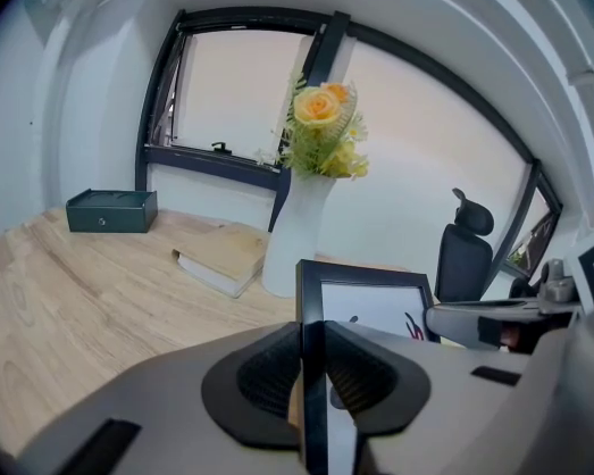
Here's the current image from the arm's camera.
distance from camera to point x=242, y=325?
Depth: 24.1 cm.
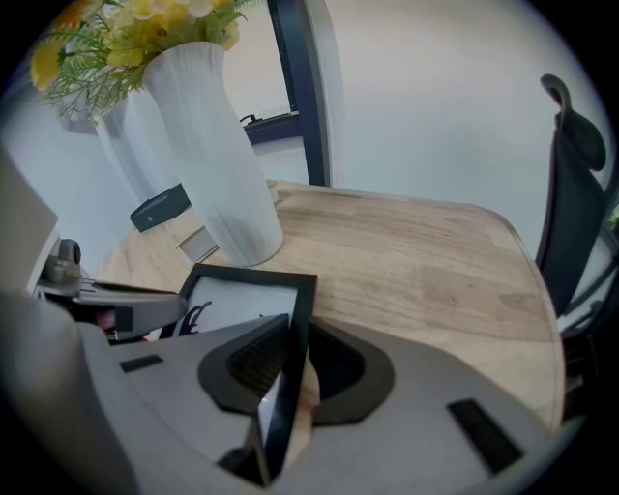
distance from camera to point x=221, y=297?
Depth: 13.4 cm.
